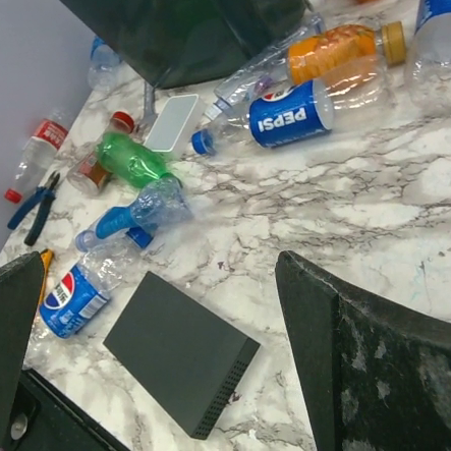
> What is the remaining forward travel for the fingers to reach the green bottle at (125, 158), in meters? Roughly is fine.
0.34 meters
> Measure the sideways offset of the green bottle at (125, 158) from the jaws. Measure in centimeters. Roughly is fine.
6 centimeters left
